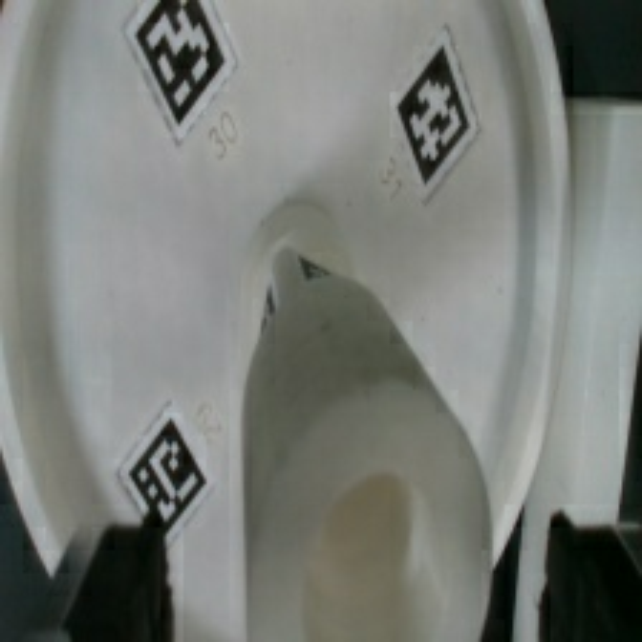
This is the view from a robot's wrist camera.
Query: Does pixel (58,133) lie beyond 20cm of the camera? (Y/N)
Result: N.
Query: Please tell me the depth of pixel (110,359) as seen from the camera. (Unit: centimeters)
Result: It's roughly 15.2cm from the lens.
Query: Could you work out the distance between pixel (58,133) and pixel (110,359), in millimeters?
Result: About 43mm apart.
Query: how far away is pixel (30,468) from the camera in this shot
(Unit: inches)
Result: Approximately 5.6in.
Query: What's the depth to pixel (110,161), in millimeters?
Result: The depth is 142mm.
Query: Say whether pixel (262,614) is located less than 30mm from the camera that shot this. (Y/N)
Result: N.
